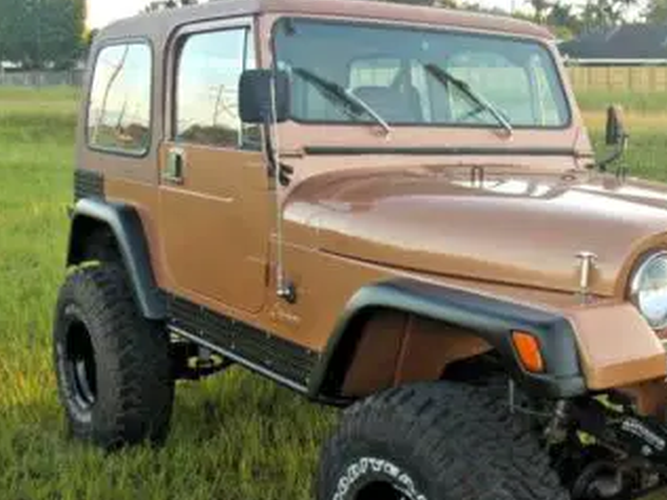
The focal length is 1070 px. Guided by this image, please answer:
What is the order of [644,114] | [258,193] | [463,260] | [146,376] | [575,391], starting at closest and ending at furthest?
[575,391] < [463,260] < [258,193] < [146,376] < [644,114]

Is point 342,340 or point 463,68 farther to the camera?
point 463,68

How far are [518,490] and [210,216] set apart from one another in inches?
76.3

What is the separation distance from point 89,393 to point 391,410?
8.61 ft

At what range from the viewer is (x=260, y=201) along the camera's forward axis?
12.5 feet

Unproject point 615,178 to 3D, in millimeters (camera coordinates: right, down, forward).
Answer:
(1020, -261, 3801)

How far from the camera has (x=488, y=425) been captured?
2770mm

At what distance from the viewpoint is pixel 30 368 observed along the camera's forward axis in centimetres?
623

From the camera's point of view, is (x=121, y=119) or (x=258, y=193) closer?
(x=258, y=193)

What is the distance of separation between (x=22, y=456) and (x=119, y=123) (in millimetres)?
1568

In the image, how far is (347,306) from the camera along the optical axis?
3093 millimetres

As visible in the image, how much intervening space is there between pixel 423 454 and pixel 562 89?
2.19 meters

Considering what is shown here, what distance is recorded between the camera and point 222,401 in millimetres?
5520

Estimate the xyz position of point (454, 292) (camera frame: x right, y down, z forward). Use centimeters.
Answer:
(33, 11, 287)

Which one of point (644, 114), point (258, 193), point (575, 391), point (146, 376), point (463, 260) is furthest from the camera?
point (644, 114)

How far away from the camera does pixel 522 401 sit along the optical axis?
2934mm

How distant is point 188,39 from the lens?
448 cm

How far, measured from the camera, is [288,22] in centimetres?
393

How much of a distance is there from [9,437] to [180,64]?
1889mm

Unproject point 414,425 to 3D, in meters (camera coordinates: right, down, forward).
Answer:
(0.22, 0.47, 2.83)

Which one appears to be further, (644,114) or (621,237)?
(644,114)

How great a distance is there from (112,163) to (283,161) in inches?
63.7

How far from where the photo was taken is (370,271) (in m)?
3.27
